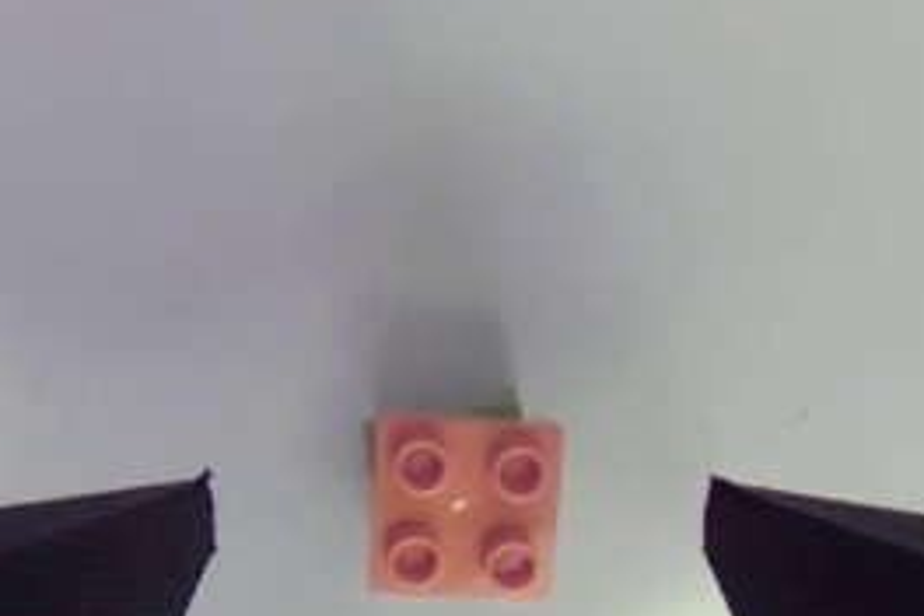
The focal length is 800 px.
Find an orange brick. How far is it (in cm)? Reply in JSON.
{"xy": [467, 509], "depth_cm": 13.4}
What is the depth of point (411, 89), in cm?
17.3
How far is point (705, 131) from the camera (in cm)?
17.0
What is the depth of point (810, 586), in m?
0.077
